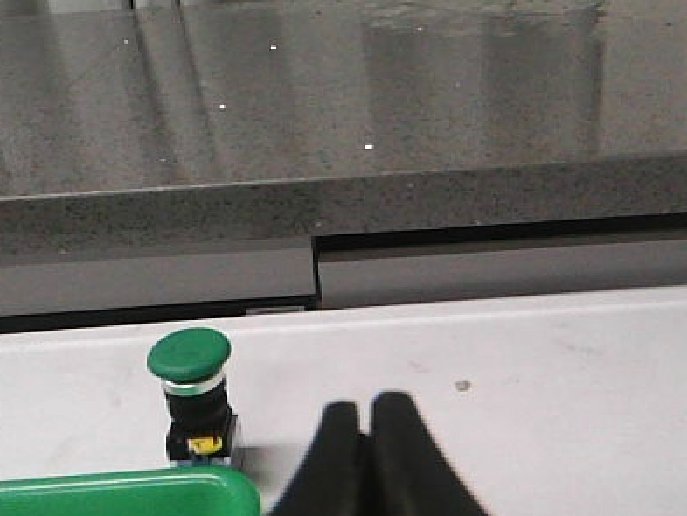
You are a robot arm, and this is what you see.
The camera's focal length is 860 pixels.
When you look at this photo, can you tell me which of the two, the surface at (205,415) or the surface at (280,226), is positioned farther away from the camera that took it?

the surface at (280,226)

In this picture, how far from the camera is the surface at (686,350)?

50.8 cm

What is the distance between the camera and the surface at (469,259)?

57.0 cm

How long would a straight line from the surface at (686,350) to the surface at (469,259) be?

14.4 cm

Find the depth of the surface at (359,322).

56.2 cm

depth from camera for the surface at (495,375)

50.0 cm

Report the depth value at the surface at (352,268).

57.3 cm

